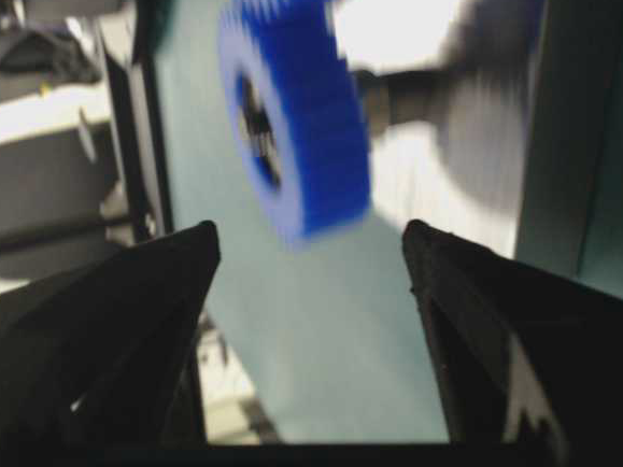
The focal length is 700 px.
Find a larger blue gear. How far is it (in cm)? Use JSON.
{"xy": [297, 74], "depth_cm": 15.6}
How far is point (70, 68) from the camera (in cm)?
286.3
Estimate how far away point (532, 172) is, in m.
0.169
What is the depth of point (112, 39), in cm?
59.2
